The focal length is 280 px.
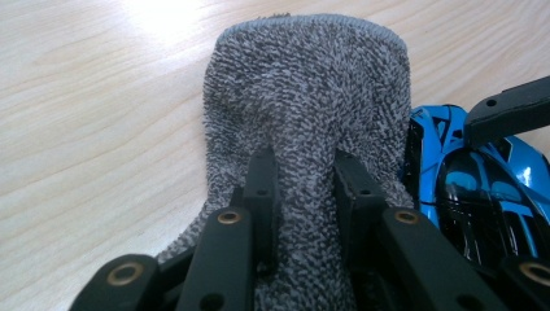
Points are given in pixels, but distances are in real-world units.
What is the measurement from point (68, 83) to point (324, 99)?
125mm

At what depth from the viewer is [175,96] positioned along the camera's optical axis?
14.0cm

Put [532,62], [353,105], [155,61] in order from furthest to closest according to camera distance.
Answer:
[532,62]
[155,61]
[353,105]

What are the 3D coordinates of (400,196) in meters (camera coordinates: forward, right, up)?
(0.096, 0.043, -0.014)

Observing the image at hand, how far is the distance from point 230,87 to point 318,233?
0.183 feet

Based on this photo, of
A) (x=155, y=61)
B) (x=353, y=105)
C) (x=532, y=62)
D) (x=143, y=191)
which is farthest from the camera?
(x=532, y=62)

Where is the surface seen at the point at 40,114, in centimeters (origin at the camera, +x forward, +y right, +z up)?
(12.5, -10.5, 1.8)

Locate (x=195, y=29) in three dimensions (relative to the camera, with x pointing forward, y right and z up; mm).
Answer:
(163, -47, 74)

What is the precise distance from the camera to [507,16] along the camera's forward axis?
0.729 ft

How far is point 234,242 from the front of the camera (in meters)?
0.059

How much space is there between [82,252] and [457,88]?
213mm

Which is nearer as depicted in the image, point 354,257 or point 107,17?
point 354,257

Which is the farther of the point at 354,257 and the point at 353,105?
the point at 353,105

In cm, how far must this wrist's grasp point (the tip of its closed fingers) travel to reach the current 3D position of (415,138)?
5.1

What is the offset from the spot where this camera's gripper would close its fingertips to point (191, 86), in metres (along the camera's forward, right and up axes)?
(0.031, -0.053, 0.043)

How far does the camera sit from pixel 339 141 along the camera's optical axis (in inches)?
3.68

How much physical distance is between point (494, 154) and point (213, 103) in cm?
12.4

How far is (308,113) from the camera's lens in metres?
0.087

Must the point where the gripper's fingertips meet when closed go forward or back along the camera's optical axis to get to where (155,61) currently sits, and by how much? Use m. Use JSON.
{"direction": "forward", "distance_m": 0.035}

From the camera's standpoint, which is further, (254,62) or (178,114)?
(178,114)

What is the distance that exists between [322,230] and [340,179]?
0.050 ft

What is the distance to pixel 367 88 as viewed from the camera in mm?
99

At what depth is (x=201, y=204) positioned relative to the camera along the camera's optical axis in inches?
4.40

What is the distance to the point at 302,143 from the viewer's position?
86 millimetres

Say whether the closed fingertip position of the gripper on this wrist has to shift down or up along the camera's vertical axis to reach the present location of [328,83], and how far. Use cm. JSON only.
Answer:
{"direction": "up", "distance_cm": 3.1}

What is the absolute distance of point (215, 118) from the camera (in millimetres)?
106

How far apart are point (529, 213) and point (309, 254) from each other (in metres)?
0.089
